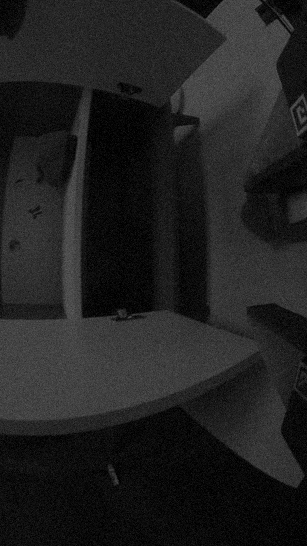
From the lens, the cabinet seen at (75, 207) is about 13 inches away.
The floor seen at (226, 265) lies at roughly 18 inches from the camera.
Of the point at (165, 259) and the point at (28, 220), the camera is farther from the point at (28, 220).
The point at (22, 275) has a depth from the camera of 21 inches.
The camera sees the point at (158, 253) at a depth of 19 inches.
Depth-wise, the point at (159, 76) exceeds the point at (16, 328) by 2 inches.
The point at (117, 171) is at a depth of 26 inches.
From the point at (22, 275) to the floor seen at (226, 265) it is 23 inches.
